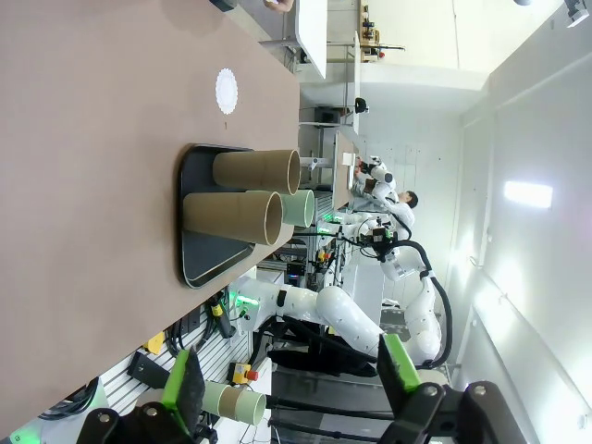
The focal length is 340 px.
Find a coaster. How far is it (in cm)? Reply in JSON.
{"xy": [228, 91], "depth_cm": 65.5}
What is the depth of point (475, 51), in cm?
425.3
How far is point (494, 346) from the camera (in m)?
3.175
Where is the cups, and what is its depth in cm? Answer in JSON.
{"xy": [256, 171], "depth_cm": 59.7}
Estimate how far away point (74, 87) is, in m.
0.299
